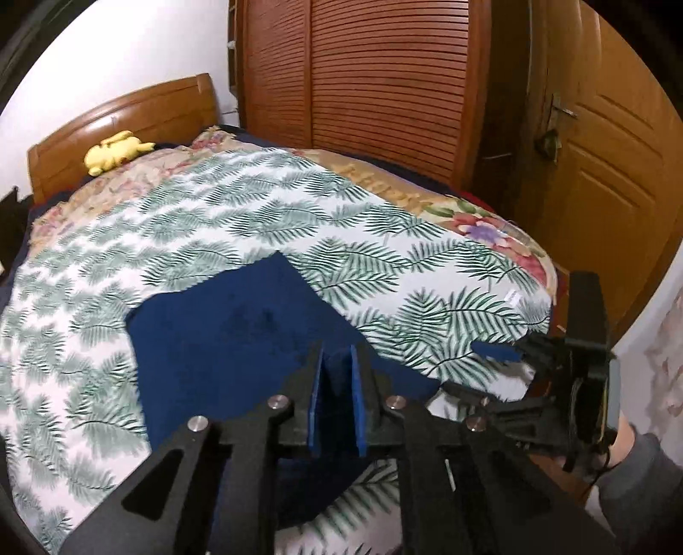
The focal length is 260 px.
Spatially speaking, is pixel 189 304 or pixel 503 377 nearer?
pixel 503 377

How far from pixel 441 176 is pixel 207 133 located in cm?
142.9

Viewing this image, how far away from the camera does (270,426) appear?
68 millimetres

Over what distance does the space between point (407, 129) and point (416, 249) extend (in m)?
0.490

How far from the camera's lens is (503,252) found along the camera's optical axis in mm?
390

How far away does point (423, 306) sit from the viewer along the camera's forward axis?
354 millimetres

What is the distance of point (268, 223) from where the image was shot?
530mm

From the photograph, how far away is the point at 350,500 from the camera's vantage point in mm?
171

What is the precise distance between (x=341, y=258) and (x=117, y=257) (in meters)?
0.543

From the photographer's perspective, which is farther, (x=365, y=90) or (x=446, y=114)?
(x=365, y=90)

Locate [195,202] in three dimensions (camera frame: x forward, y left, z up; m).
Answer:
(0.622, 0.399, 0.227)

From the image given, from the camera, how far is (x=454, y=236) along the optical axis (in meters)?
0.436

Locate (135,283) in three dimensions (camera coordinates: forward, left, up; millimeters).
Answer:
(399, 400, 2)

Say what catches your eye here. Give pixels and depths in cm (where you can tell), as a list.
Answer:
- grey sleeve [640, 483]
- louvred wardrobe [384, 86]: 63.7 cm
- door [606, 179]
- navy blue garment [239, 333]
- floral blanket [491, 226]: 45.4 cm

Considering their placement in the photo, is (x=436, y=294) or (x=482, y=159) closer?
(x=436, y=294)

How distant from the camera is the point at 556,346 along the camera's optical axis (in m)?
0.189

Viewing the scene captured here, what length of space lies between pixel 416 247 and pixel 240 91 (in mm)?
1559

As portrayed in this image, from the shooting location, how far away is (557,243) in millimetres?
841
